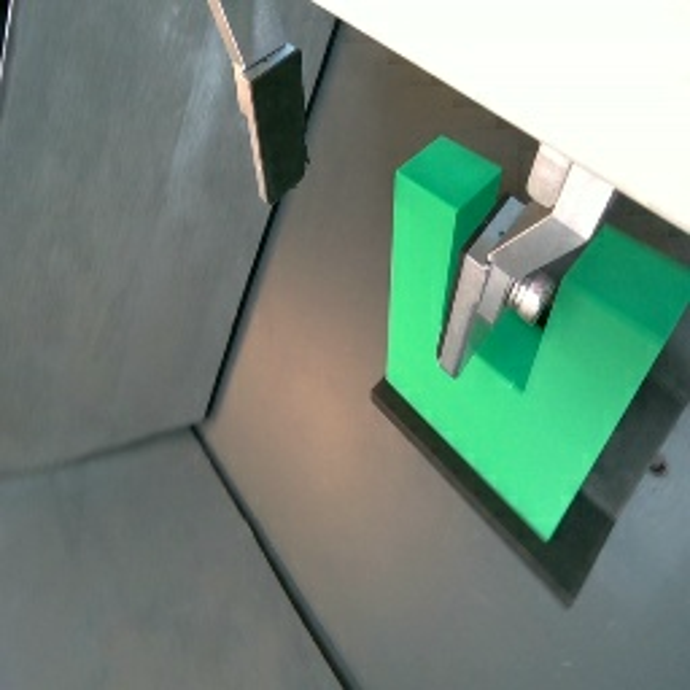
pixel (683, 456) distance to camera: 7.2 inches
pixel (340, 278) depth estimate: 11.7 inches
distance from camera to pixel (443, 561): 9.8 inches
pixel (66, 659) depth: 12.0 inches
